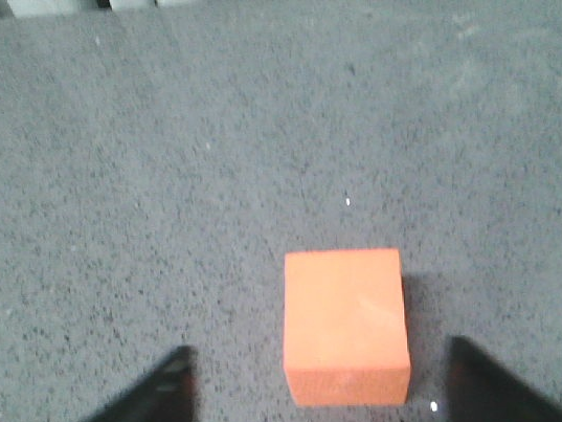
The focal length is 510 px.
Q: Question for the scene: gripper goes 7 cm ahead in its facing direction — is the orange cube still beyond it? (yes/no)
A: Yes.
